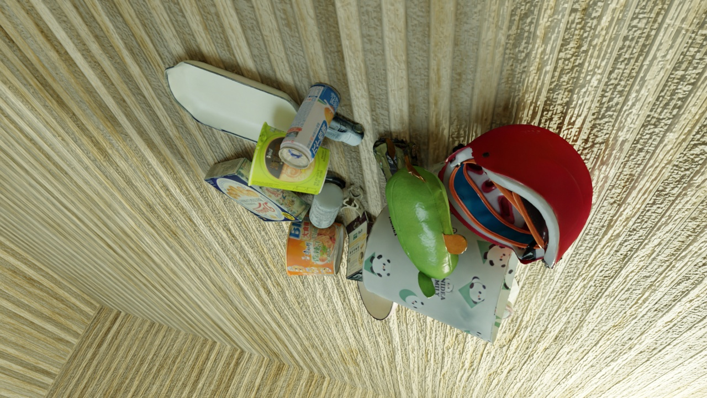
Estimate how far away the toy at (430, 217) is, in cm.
78.3
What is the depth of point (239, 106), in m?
0.863
